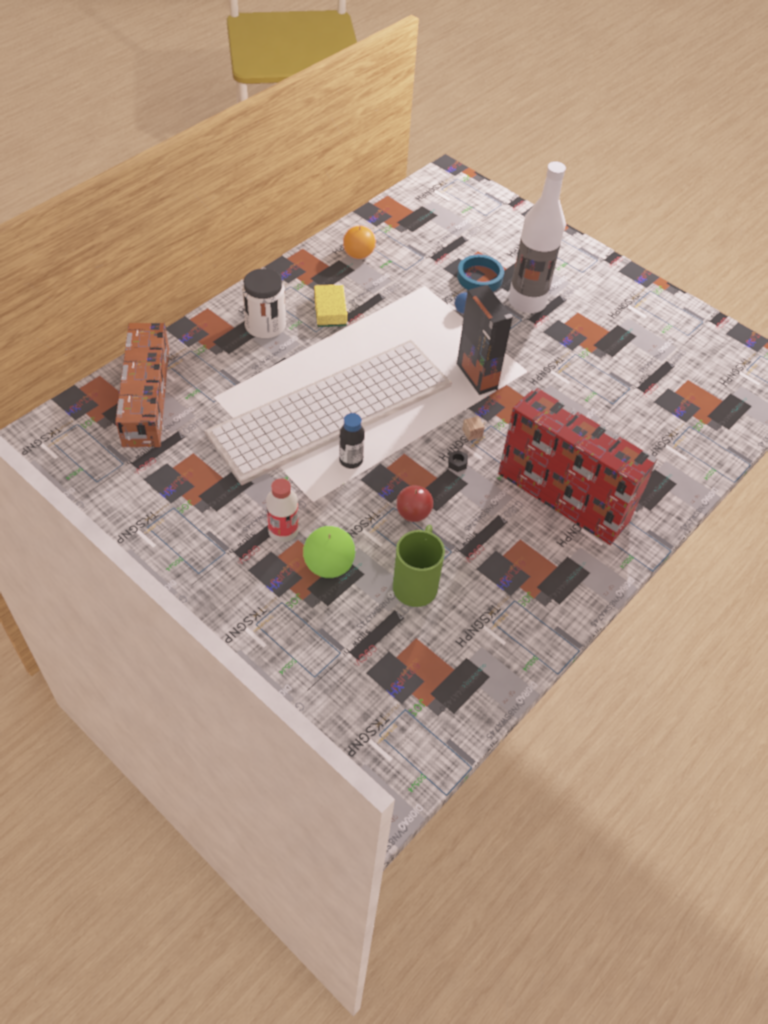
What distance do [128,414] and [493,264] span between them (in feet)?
2.649

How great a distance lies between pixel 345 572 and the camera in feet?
5.054

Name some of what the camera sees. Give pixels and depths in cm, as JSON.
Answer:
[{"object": "block", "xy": [473, 428], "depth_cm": 169.5}, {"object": "bottle", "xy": [351, 441], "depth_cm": 160.6}]

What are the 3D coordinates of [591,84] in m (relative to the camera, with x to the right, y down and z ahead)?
(0.879, -1.811, 4.143)

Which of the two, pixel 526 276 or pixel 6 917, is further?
pixel 6 917

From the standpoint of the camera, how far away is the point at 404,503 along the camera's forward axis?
1.568 meters

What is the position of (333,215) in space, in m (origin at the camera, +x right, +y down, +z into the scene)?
(-0.116, -0.678, 2.238)

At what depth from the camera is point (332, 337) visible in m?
1.848

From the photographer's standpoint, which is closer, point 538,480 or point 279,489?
point 279,489

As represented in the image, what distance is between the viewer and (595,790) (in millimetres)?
2315

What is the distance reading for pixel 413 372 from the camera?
70.12 inches

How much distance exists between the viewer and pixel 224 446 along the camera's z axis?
165.7 cm

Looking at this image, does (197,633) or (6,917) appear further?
(6,917)

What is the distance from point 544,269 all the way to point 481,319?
0.246 meters

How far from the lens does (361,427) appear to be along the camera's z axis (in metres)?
1.606

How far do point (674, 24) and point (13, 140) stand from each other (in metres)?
2.959

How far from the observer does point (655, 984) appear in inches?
81.51

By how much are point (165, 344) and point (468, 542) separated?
2.163ft
